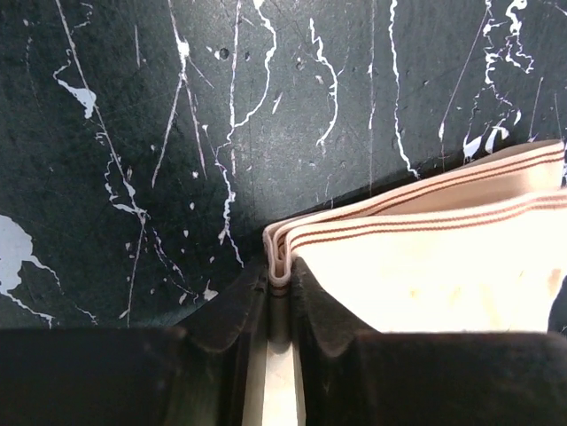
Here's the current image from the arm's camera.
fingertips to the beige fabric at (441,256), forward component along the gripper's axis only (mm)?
~9mm
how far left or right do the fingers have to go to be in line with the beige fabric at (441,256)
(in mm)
69mm to the right
